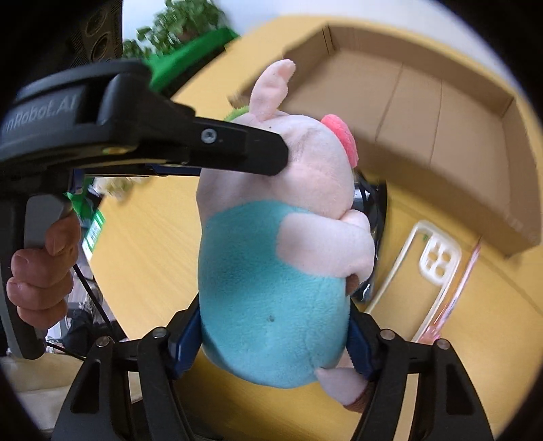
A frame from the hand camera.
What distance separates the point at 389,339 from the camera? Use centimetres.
It's 6.9 centimetres away.
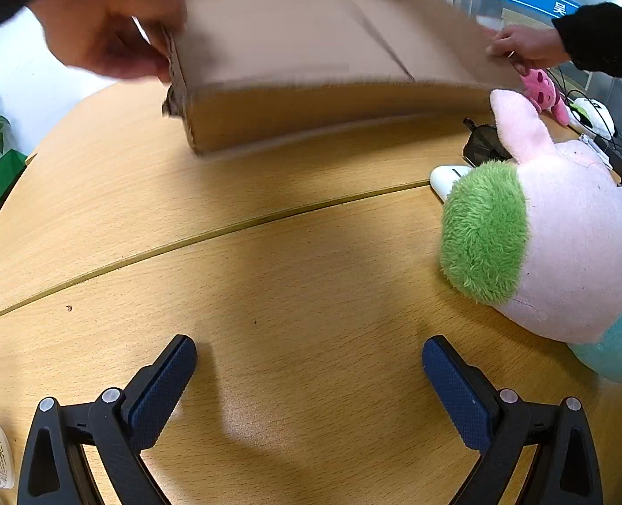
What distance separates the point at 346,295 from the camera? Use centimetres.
It's 12.9 centimetres away.
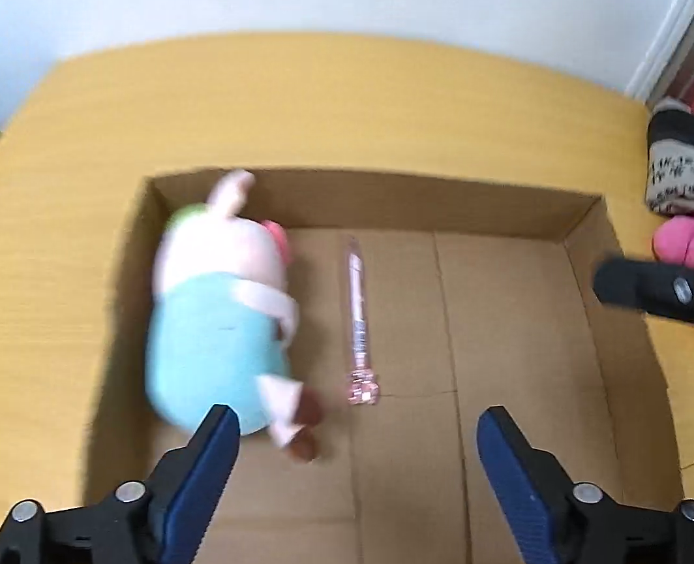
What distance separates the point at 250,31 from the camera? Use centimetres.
It's 59.4 centimetres away.
